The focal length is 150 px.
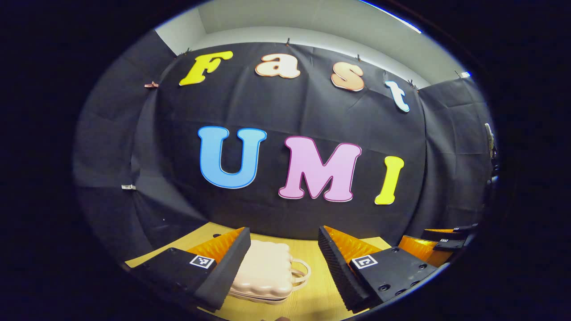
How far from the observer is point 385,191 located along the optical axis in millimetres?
598

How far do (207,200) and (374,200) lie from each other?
0.89 m

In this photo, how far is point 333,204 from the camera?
62.8cm

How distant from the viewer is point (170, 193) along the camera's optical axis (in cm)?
63.1

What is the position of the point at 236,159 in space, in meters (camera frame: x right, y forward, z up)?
(-0.216, 0.608, 0.021)

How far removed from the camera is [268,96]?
597mm

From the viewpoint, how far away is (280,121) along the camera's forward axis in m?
0.61

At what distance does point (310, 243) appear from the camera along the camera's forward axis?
67.8 centimetres

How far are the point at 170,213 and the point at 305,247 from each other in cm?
83.2

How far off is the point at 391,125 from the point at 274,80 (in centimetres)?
65.3

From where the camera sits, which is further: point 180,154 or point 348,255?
point 180,154

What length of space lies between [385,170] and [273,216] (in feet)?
2.05

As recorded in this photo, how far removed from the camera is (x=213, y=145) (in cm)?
59.5

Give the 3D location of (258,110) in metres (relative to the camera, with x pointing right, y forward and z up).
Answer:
(-0.122, 0.602, 0.275)

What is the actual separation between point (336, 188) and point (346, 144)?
234 millimetres

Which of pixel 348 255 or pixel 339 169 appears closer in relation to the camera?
pixel 348 255

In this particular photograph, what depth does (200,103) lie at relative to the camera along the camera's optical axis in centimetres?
59.1

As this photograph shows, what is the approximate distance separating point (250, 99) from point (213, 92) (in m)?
0.22

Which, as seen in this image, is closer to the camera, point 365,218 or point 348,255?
point 348,255

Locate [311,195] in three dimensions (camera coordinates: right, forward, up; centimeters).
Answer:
(12.2, 62.7, -16.8)

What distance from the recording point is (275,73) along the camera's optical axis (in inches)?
23.36
